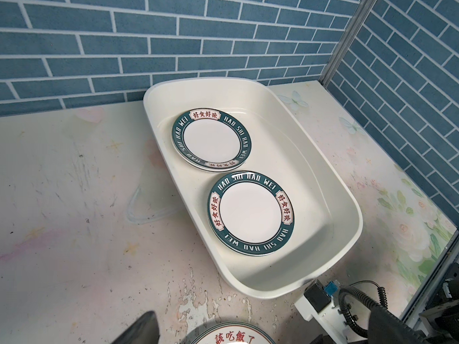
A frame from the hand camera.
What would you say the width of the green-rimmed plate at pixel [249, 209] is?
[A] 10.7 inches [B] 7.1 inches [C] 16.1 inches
[B]
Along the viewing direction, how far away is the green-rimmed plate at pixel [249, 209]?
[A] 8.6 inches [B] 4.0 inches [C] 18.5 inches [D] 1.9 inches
[C]
